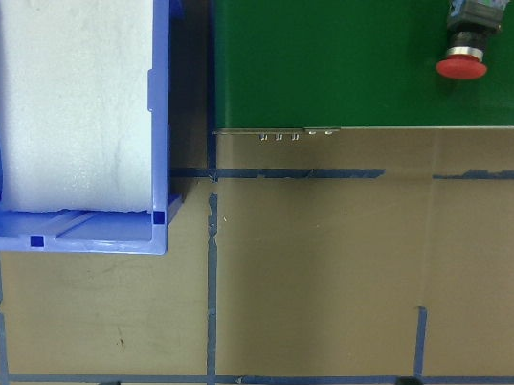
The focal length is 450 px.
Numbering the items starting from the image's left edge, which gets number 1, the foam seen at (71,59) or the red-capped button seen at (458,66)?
the foam

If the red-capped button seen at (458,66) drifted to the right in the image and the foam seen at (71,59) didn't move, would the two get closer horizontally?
no

